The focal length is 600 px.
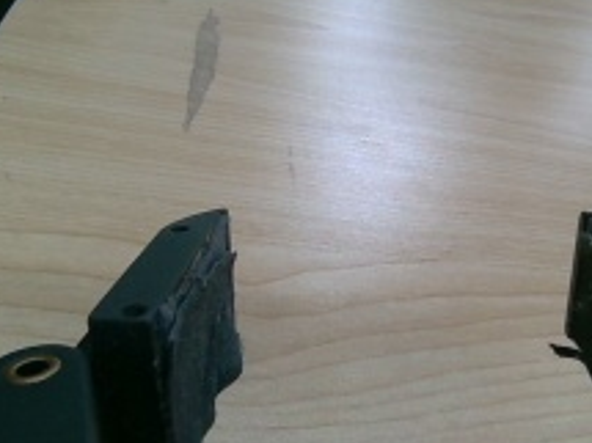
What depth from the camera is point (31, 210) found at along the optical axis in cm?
16.4

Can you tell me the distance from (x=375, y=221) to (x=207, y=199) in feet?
0.169

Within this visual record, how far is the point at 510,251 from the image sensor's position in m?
0.186

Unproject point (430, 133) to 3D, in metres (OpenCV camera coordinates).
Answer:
(0.053, -0.034, 0.229)

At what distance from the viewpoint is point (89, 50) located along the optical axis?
226 mm

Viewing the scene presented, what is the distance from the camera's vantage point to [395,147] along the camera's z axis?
0.218 meters

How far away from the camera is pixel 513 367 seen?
0.153 metres

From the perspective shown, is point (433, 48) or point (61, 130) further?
point (433, 48)

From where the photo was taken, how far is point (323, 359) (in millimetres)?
145

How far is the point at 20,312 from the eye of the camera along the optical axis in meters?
0.141

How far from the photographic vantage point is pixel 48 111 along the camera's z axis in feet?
0.643

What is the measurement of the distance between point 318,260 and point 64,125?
90 mm

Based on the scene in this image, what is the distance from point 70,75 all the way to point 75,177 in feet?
0.176

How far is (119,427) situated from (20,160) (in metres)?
0.127

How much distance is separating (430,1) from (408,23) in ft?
0.127

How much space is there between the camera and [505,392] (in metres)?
0.146

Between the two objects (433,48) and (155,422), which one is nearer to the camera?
(155,422)

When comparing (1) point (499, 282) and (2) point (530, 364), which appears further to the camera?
(1) point (499, 282)

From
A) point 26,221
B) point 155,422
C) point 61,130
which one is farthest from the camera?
point 61,130

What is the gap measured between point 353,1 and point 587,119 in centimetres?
13.0

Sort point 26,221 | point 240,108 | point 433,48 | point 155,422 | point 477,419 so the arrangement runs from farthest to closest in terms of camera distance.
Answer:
point 433,48 > point 240,108 > point 26,221 > point 477,419 > point 155,422

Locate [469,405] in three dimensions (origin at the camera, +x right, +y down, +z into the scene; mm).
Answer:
(43, 45, 142)

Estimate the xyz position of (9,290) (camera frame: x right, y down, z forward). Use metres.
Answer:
(-0.067, 0.016, 0.145)
